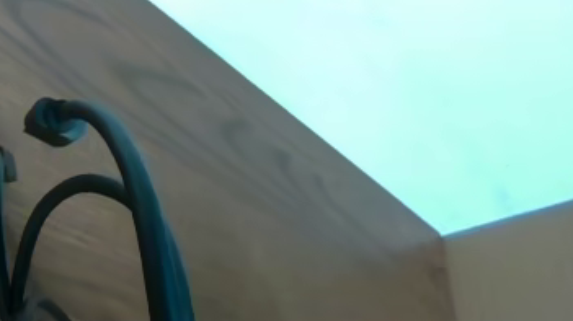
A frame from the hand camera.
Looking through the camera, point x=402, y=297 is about 76.4 cm away.
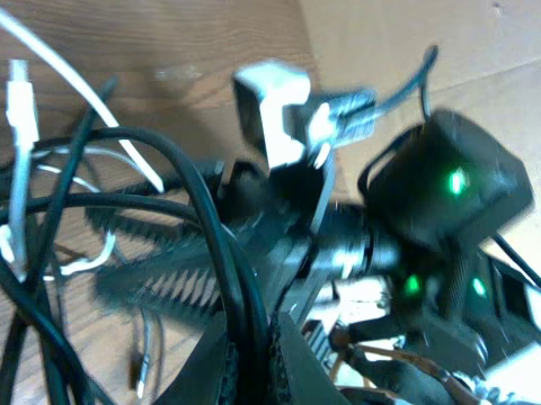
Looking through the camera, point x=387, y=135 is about 84.0 cm away.
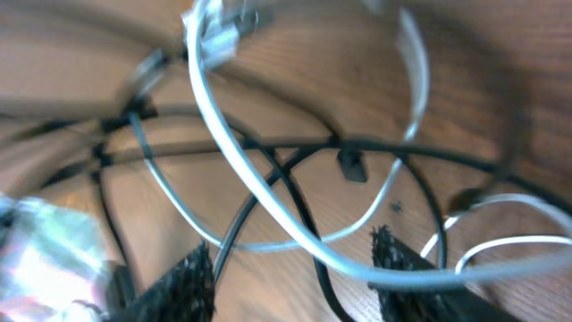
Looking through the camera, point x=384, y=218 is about 21.7 cm away.
